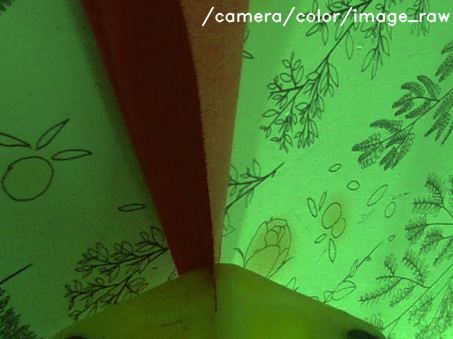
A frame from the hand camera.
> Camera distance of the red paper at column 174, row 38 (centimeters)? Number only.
7
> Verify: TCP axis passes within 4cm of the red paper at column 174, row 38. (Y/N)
N
